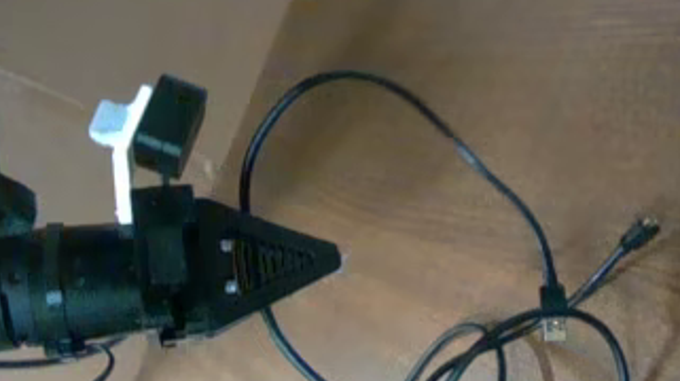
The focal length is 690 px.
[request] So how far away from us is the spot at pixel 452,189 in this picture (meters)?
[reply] 0.574 meters.
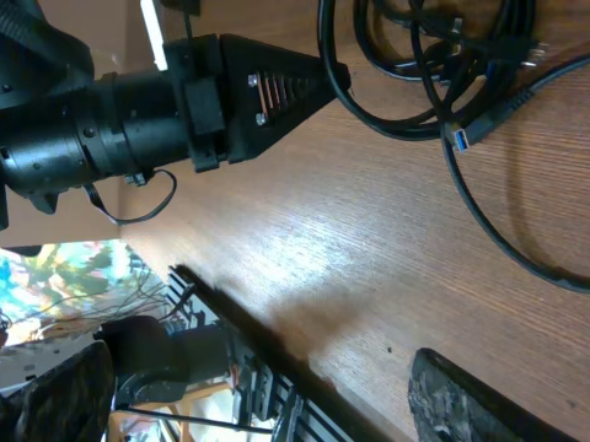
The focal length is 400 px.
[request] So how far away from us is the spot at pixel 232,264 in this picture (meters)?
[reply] 0.518 meters.
